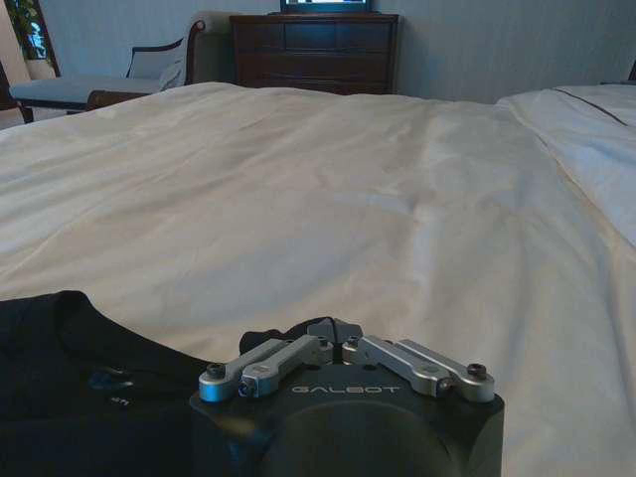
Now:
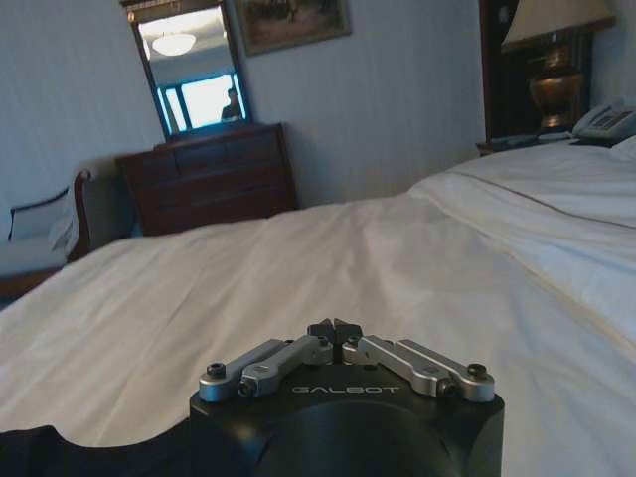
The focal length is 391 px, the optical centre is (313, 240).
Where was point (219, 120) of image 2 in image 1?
[338, 1]
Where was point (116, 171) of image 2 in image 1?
[228, 29]
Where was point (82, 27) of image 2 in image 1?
out of view
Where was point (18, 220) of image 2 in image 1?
[137, 60]
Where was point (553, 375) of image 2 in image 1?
[521, 221]
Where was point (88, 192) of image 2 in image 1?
[200, 44]
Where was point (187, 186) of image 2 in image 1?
[289, 61]
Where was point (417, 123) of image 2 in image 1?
[550, 51]
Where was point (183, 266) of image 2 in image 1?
[262, 106]
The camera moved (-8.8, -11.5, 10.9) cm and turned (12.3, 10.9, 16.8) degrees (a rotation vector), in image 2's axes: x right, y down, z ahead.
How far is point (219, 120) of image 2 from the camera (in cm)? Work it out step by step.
Same point in image 1: (338, 1)
Lens distortion: small
Corrected for the turn = (338, 1) rotated by (-12.3, -10.9, -16.8) degrees = (212, 113)
Parallax in x = 212 - 219 = -7 px, too small to triangulate
Estimated depth ~ 303.3 cm
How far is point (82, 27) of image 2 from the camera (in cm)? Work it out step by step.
Same point in image 1: out of view, so can't triangulate
Estimated depth ~ 280.9 cm
